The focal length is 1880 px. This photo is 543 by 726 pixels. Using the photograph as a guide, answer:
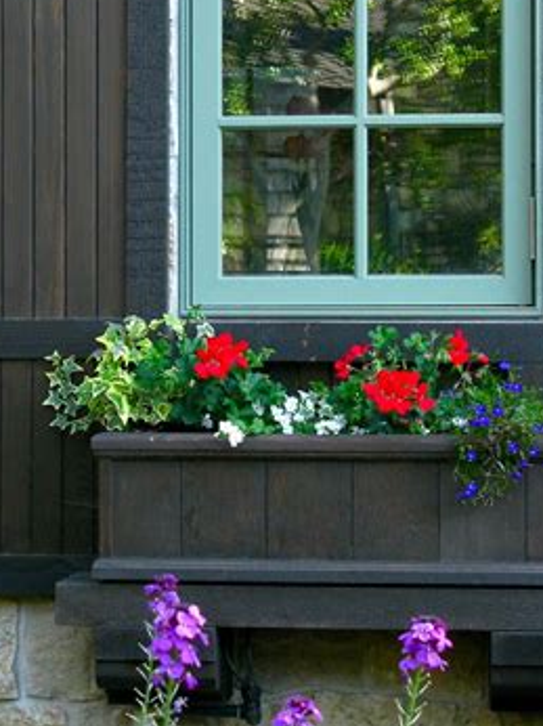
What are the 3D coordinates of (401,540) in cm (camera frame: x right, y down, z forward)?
(24, 33, 349)

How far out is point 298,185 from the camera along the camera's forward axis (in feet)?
12.6

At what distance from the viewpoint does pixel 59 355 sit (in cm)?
373

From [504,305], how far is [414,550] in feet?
1.88

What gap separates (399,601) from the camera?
3.46 meters

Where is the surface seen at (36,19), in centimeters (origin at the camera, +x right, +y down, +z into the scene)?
(-47, -69, 376)

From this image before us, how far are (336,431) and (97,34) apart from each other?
0.94 meters

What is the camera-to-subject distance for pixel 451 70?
3.80 m

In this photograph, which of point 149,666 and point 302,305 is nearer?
point 149,666

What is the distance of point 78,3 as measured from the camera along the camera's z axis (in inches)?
148

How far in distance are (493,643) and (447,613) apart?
0.11 m

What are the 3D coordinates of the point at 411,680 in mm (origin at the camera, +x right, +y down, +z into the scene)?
(207, 468, 2802)

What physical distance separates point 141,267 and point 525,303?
77 centimetres

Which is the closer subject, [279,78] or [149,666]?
[149,666]

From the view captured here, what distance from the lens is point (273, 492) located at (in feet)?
11.5

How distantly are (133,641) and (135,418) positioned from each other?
0.42 meters

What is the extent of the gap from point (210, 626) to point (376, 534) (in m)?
0.35

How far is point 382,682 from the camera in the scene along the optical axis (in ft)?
12.4

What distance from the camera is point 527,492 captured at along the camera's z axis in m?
3.47

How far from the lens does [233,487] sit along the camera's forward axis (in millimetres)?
3504
